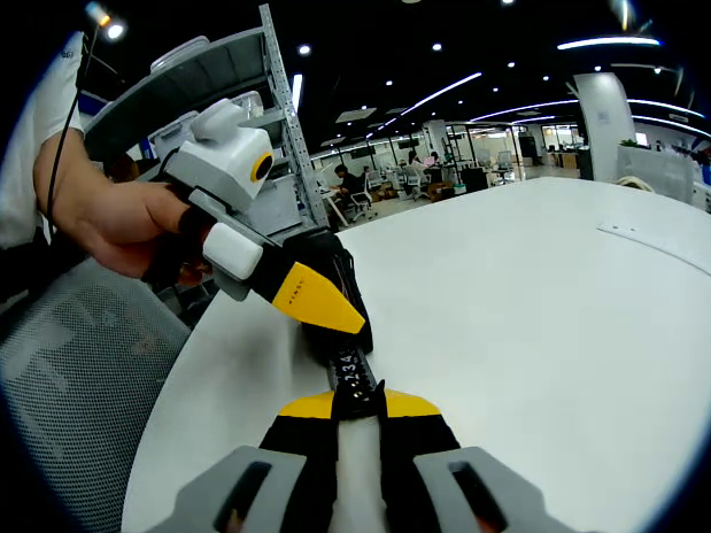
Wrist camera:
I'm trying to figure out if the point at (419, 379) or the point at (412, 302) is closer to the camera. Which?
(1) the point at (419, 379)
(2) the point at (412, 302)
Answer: 1
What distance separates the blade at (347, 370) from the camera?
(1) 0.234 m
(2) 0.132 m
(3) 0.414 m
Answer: 2
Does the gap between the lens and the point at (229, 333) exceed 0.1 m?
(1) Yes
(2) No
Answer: 1
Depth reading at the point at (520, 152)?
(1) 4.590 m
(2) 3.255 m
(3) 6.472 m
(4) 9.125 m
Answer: 1
